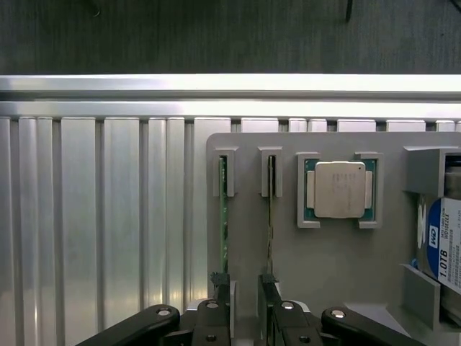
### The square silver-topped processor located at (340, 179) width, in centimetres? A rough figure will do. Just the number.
4

